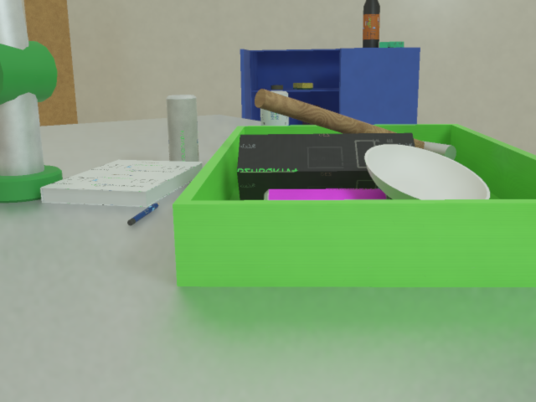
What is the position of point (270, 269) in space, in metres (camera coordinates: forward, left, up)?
(0.511, -0.002, -0.060)

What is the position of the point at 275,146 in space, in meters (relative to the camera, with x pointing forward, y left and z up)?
(0.737, -0.010, 0.069)

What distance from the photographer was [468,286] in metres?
0.507

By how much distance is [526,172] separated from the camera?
715 mm

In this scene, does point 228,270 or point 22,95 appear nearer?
point 228,270

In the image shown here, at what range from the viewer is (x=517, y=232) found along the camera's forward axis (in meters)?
0.494

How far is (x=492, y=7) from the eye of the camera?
395.2 centimetres

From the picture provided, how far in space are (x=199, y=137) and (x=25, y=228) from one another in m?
0.831

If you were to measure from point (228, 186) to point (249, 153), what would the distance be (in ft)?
0.298

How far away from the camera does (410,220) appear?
0.496m

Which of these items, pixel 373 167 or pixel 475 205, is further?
pixel 373 167

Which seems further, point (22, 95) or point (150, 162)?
point (150, 162)

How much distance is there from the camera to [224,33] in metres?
4.244

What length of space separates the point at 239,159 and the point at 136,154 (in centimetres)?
58.6

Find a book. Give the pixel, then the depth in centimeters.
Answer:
(122,183), 84.8 centimeters

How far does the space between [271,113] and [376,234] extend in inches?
24.90

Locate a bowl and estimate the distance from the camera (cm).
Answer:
(421, 174), 67.1 cm

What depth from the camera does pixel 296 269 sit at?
1.674ft

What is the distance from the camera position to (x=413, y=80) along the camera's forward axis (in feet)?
8.531
